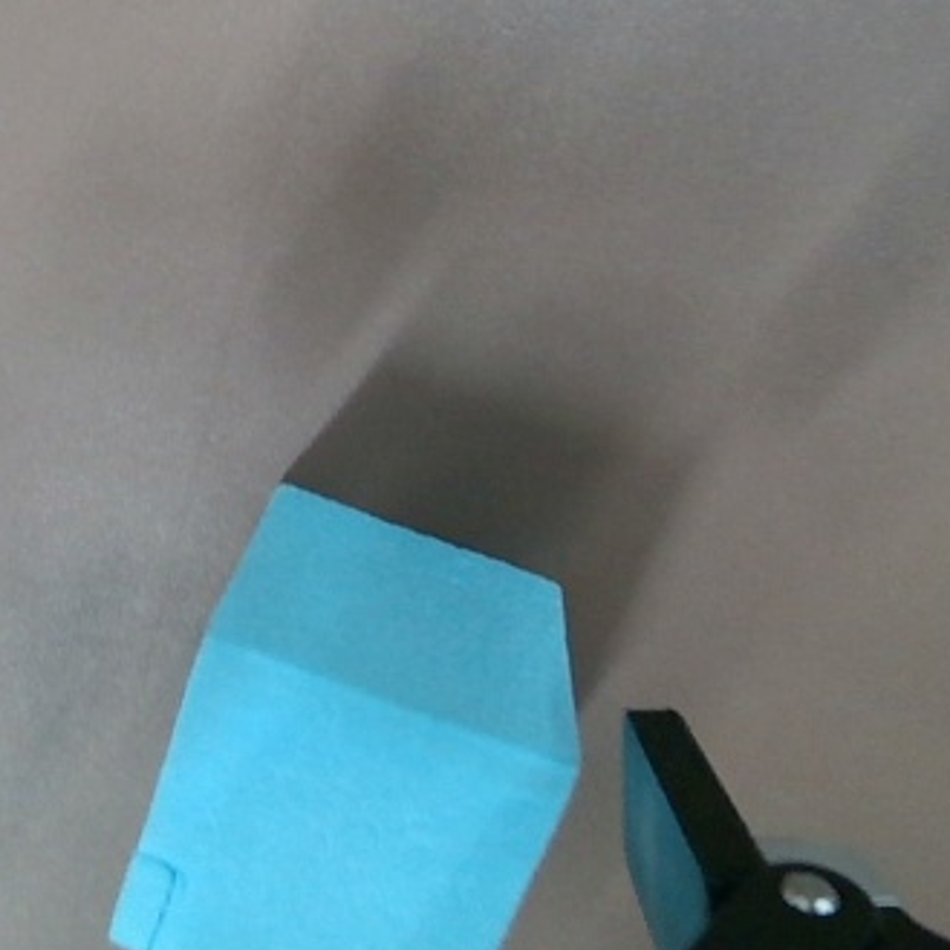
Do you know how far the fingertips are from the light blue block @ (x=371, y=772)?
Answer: 14 millimeters
